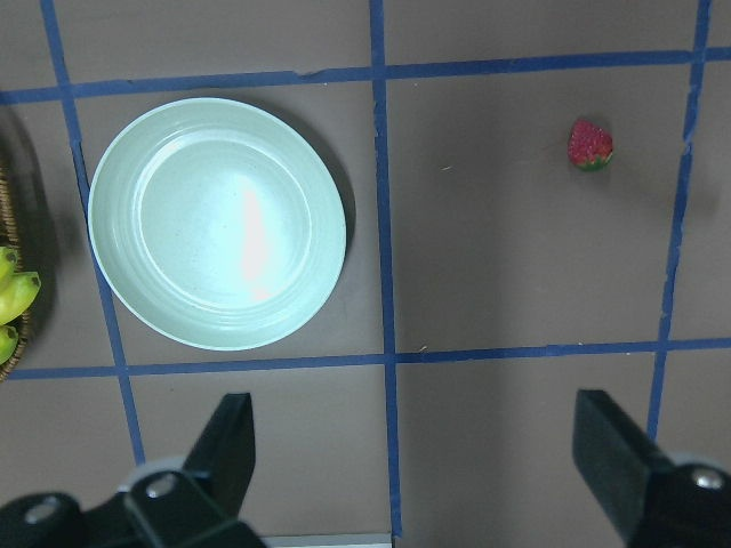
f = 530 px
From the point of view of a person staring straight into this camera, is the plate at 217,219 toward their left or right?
right
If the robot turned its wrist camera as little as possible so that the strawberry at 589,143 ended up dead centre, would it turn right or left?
right
